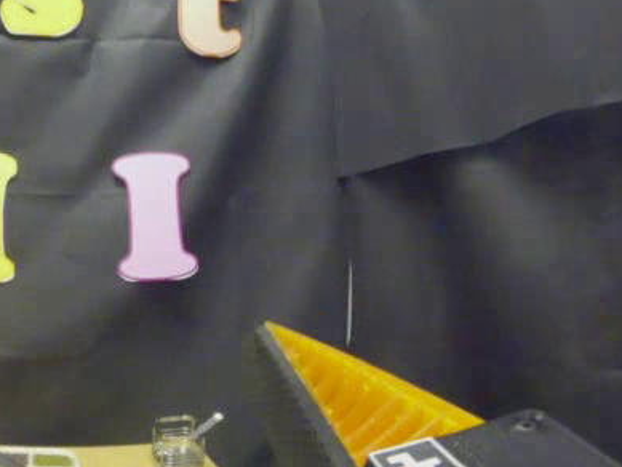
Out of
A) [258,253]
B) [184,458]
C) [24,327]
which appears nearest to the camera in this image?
[184,458]

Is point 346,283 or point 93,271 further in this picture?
point 346,283

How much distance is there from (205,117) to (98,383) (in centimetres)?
70.5

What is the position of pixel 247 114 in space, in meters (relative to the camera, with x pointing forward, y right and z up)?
(1.164, -0.144, 0.312)

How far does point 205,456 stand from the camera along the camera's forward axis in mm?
789

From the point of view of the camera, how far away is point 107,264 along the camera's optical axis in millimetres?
1001

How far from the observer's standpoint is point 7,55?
0.933 metres

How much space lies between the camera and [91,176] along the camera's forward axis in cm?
100.7

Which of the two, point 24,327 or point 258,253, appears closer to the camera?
point 24,327

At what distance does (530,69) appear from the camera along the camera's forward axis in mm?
793

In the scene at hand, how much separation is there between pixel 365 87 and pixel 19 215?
0.835 metres

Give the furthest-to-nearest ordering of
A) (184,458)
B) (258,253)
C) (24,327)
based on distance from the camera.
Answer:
(258,253), (24,327), (184,458)

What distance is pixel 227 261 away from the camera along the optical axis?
112.2cm

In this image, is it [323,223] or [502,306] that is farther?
[323,223]

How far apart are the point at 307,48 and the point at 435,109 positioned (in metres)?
0.475

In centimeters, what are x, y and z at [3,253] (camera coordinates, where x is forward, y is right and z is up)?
(91.0, -60.8, -6.7)

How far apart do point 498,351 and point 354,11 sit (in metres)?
0.933

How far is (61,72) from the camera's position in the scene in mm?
995

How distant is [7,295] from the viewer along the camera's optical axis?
90.5 cm

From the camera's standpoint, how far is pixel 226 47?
3.857 ft

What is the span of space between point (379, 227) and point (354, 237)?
84mm

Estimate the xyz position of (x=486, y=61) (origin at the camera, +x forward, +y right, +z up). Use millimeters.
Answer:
(870, 348, 324)

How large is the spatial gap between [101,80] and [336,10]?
0.657 metres
